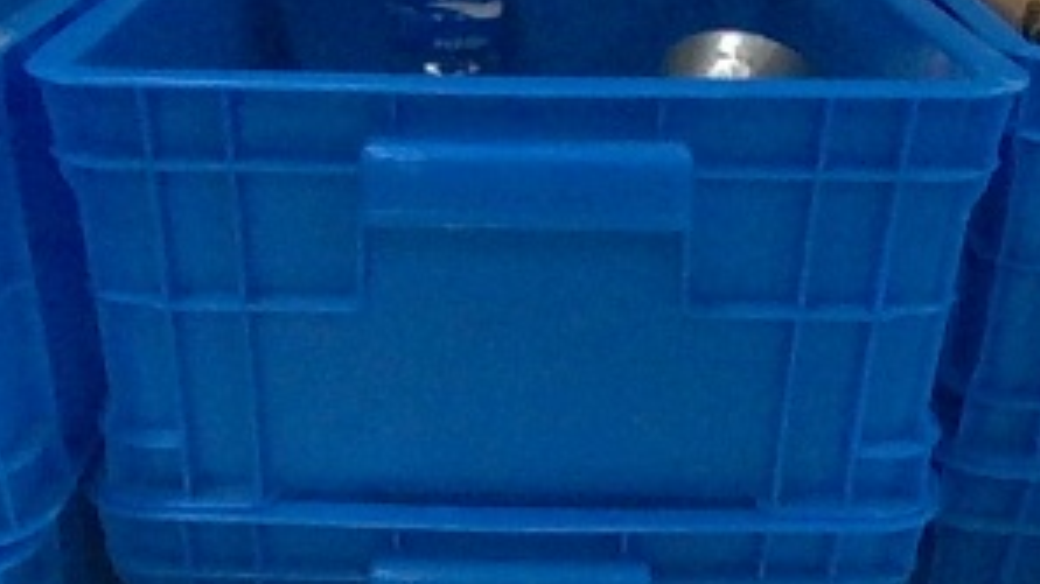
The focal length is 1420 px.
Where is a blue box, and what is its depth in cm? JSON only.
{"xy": [583, 278], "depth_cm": 47.0}
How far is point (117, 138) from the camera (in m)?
0.447
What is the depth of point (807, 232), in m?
0.464
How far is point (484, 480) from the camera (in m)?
0.516
